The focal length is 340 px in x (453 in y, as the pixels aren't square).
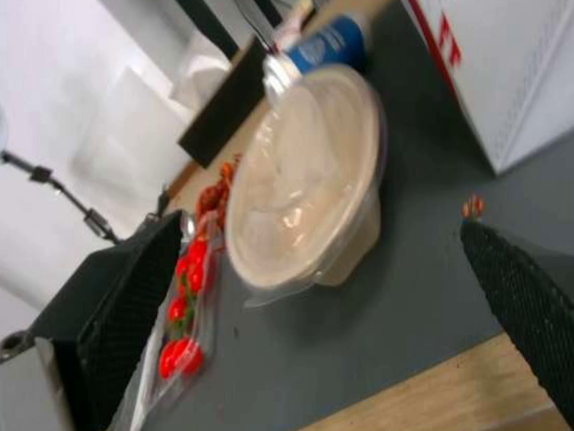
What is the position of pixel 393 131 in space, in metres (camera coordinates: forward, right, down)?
(0.295, 0.094, -0.055)

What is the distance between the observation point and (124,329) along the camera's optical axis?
3.41 inches

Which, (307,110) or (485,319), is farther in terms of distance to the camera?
(307,110)

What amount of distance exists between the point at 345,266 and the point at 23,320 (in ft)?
4.53

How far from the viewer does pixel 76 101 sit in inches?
32.59

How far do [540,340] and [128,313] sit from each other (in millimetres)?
105

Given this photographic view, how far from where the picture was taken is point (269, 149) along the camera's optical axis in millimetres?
334

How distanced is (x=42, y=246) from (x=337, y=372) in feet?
3.89

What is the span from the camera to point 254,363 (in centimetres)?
30.2

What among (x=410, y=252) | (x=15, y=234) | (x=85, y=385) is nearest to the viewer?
(x=85, y=385)

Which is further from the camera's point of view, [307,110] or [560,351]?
[307,110]

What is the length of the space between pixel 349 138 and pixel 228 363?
0.21 meters

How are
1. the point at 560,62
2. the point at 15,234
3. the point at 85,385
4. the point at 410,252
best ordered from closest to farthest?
1. the point at 85,385
2. the point at 560,62
3. the point at 410,252
4. the point at 15,234

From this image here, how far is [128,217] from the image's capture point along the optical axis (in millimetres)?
1016

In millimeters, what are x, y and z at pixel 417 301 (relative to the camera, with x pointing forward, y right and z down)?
(204, 79, 39)

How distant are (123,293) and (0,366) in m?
0.03

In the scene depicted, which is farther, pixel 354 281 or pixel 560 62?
pixel 354 281

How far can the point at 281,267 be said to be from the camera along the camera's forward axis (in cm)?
21.4

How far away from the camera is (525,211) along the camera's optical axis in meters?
0.18

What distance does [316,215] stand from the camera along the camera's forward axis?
0.21 meters

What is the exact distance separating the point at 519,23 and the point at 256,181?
22.6 centimetres

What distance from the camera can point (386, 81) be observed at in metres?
0.34

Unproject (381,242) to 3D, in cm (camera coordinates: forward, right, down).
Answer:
(24.7, 6.9, 1.5)
